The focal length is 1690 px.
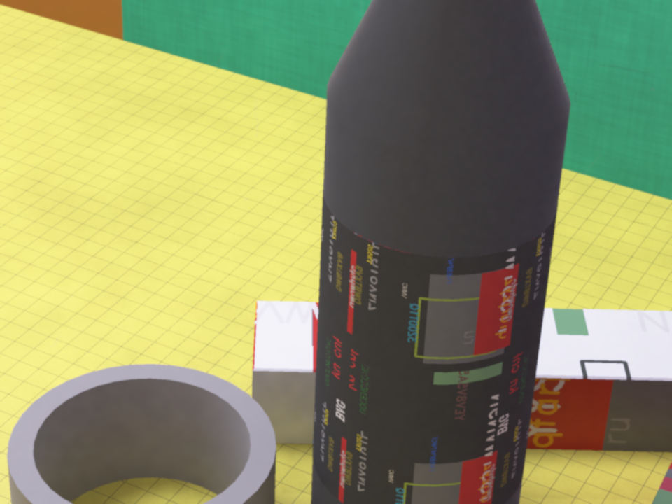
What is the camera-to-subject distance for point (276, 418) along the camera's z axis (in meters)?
0.664

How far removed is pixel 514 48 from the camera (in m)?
0.496

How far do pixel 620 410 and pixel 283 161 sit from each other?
26.3cm

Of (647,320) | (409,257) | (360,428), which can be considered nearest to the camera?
(409,257)

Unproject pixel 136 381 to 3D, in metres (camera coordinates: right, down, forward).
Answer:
(-0.074, 0.048, 0.626)

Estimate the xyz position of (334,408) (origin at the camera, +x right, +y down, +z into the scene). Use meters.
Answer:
(0.000, 0.053, 0.568)

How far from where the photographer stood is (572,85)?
1106mm

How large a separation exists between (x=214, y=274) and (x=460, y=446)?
24.0 cm

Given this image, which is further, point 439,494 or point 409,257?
point 439,494

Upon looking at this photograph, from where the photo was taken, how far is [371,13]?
50.9 cm

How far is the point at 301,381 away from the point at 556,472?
10.7cm

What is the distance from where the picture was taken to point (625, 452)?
0.676 m

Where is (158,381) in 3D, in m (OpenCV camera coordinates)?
(-0.066, 0.048, 0.627)

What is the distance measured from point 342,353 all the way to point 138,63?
430 mm

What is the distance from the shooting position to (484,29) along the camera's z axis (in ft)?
1.610

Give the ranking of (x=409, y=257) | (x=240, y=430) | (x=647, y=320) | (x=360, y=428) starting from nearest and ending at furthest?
(x=409, y=257) < (x=360, y=428) < (x=240, y=430) < (x=647, y=320)

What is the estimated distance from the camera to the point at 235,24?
1218 mm

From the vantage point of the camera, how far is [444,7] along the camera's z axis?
0.489 metres

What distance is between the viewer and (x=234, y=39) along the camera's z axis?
122.5 centimetres

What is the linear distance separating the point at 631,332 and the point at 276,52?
582 mm

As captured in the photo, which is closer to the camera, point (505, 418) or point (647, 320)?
point (505, 418)

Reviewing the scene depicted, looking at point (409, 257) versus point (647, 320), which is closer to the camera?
point (409, 257)

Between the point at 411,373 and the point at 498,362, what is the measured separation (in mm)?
29
